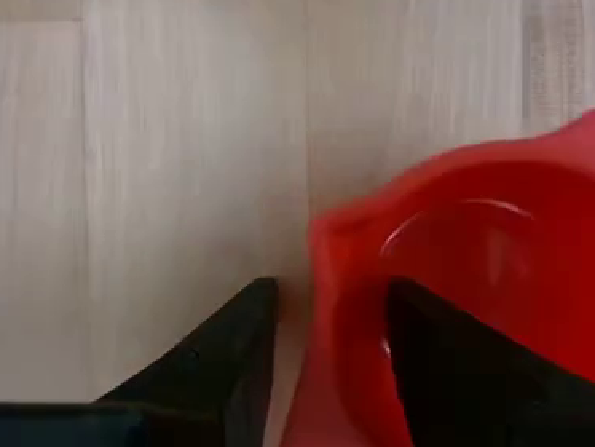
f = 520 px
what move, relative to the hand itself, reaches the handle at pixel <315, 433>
left: 0.3 cm / down: 2.7 cm / back: 1.0 cm
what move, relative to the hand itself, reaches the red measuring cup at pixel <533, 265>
right: 4.5 cm / up: 0.5 cm / forward: 0.5 cm
